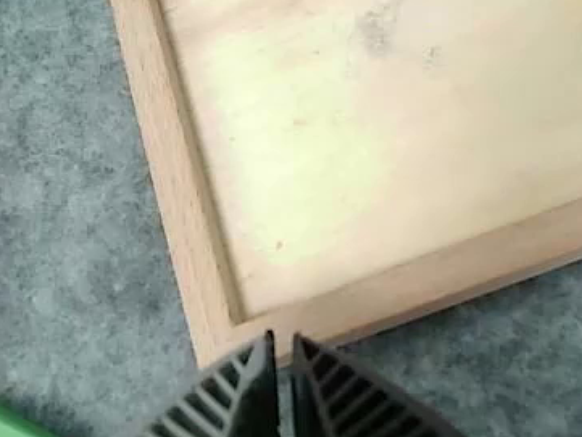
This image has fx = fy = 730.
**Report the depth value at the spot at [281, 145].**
16.8 cm.

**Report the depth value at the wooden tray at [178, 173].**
16.8 cm.

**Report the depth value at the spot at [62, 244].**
17.4 cm.

